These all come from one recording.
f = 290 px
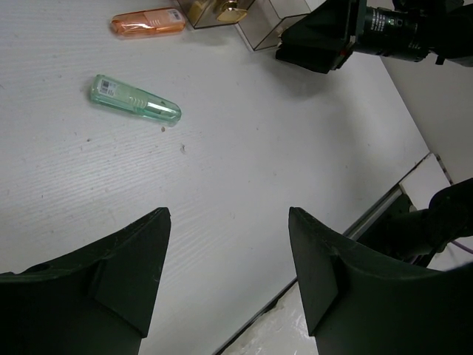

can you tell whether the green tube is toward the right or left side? left
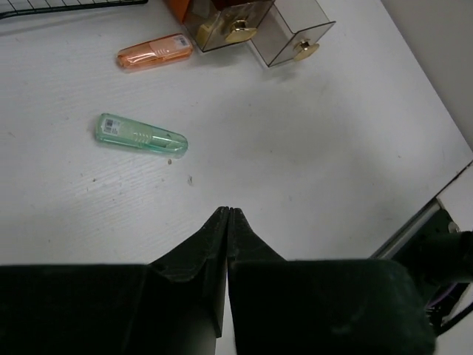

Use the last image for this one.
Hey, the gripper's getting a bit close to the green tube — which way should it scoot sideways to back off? right
